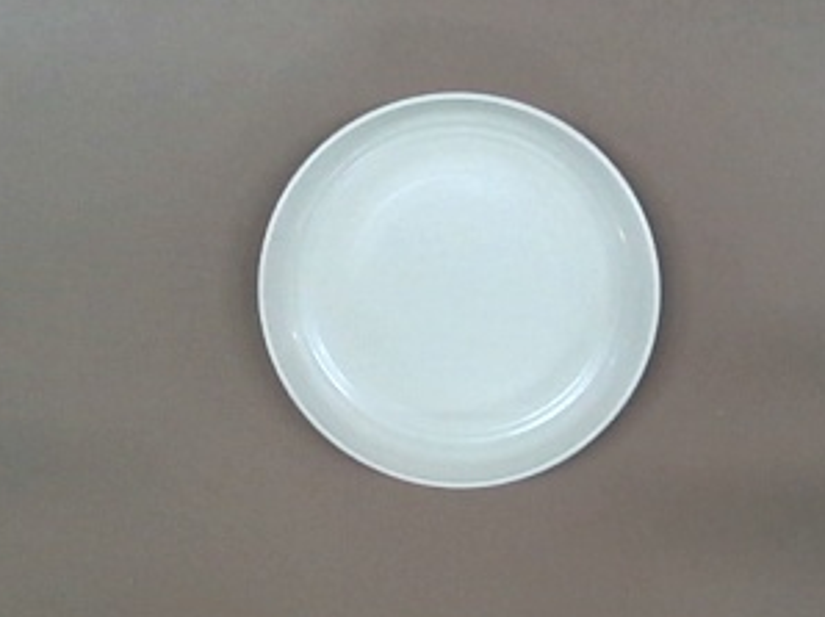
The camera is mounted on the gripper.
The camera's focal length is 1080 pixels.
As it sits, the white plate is 0.7 inches tall.
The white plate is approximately 7.8 inches in width.
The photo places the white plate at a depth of 21.6 inches.
